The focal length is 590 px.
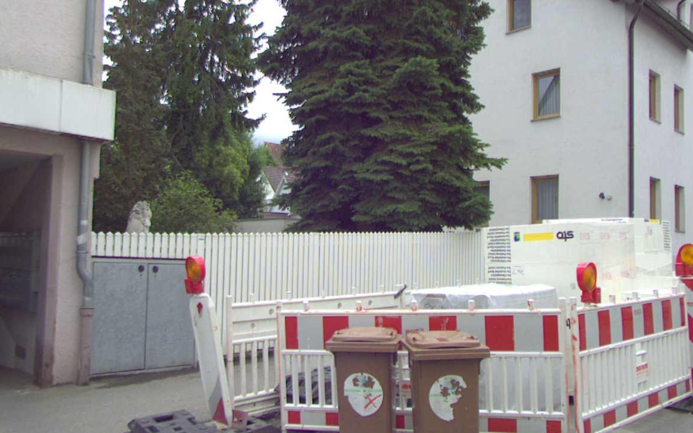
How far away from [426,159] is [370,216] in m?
1.39

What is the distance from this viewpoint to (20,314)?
7.01 metres

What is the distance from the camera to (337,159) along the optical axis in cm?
1120

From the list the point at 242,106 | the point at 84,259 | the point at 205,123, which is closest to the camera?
the point at 84,259

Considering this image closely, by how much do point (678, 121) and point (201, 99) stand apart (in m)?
20.7

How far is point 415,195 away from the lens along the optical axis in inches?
424

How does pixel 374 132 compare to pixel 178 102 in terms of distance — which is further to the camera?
pixel 178 102

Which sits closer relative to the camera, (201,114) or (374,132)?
(374,132)

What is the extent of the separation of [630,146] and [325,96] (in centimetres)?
896

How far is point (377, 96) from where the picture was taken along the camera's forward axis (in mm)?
10902

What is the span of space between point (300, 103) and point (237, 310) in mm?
4959

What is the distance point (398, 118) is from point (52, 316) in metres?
7.07

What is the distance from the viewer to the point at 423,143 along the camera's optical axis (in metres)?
10.7

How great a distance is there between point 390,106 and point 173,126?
23.0 m

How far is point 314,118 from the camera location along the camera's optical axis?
11891mm

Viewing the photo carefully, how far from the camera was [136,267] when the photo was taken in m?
6.48

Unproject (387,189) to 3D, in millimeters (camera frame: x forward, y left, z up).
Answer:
(10776, -720, 467)

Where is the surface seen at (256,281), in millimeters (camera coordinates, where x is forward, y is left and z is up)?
(7774, 1198, -835)

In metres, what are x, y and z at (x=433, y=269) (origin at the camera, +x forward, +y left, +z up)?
(10.45, -1.50, -0.88)

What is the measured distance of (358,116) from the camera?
1129cm

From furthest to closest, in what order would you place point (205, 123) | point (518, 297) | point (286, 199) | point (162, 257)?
1. point (205, 123)
2. point (286, 199)
3. point (162, 257)
4. point (518, 297)

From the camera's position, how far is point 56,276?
5.80 meters

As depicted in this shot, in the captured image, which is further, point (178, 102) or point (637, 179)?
point (178, 102)
